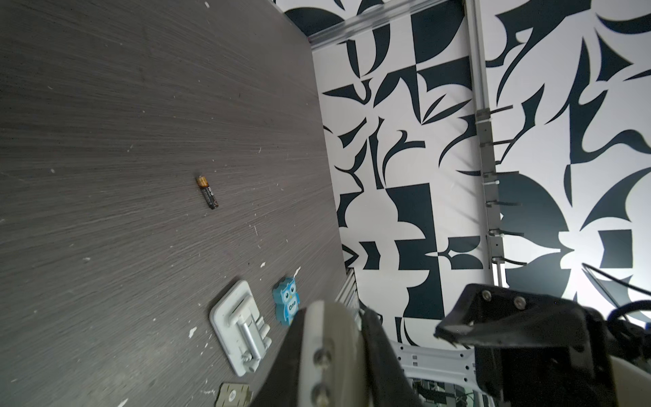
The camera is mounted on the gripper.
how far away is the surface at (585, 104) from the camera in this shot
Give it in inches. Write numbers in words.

twenty-two inches

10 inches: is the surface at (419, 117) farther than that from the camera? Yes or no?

yes

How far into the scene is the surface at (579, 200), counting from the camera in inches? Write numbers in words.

twenty-three inches

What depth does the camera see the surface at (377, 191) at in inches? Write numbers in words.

thirty inches

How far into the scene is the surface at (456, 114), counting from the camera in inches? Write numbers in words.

twenty-five inches

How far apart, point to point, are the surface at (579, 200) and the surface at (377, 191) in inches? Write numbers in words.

twenty inches

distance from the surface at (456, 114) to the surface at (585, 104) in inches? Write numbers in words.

eleven inches

